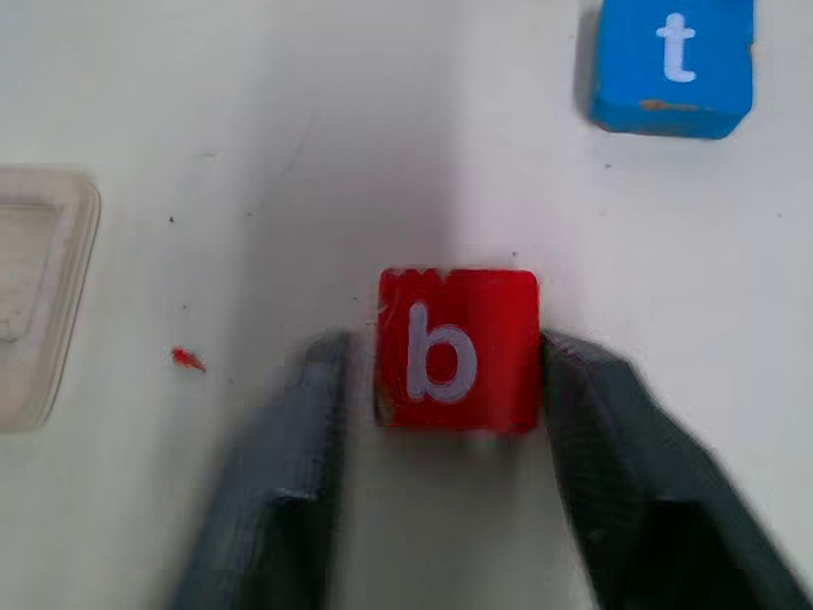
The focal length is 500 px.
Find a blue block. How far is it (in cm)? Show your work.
Pixel: (673, 62)
Edges: (596, 69), (752, 69)
Size in pixels = 752 - 596 = 156 px
Real size ≈ 3.3 cm
Depth = focal length * real size / size in pixels = 500 * 3.3 / 156 = 10.6 cm
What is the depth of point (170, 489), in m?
0.107
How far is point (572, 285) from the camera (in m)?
0.111
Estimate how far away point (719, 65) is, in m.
0.108
